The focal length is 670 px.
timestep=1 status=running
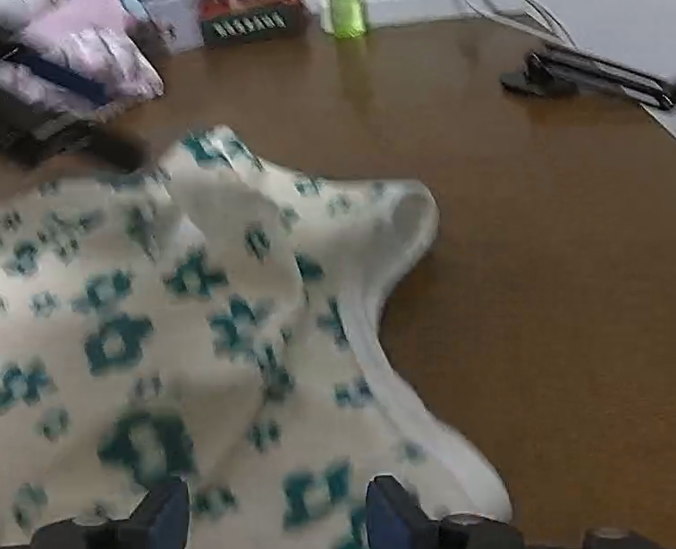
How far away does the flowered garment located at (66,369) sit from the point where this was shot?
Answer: ~247 mm
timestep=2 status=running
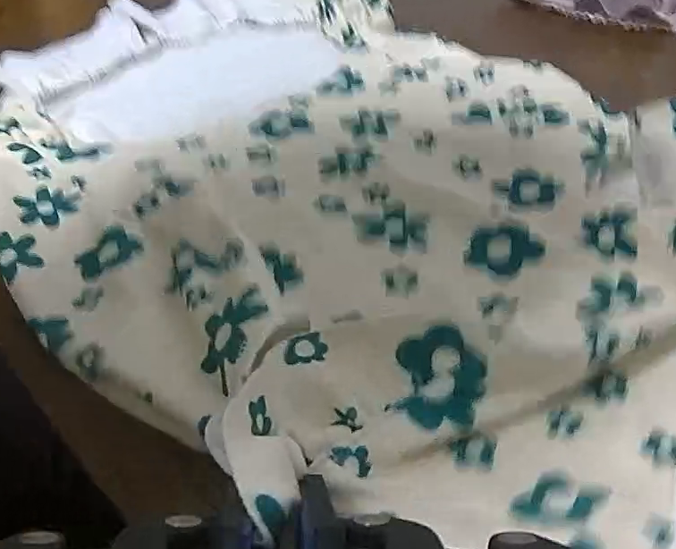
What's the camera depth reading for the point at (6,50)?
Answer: ~535 mm
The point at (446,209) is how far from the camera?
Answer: ~277 mm
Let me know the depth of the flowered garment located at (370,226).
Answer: ~272 mm
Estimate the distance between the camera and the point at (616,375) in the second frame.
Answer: ~201 mm
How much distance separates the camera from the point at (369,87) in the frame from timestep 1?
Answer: ~510 mm
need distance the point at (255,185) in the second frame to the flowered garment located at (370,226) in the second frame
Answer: ~60 mm
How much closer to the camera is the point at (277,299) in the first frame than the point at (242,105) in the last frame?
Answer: 112 mm
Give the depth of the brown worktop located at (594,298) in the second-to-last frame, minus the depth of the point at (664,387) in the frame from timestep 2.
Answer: 67 mm
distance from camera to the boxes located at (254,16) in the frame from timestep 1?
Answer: ~668 mm
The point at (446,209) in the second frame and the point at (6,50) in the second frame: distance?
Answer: ~468 mm
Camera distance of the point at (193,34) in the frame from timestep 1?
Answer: ~696 mm
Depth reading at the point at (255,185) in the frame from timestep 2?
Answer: ~297 mm
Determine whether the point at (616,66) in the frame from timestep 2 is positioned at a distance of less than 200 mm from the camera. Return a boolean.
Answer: false
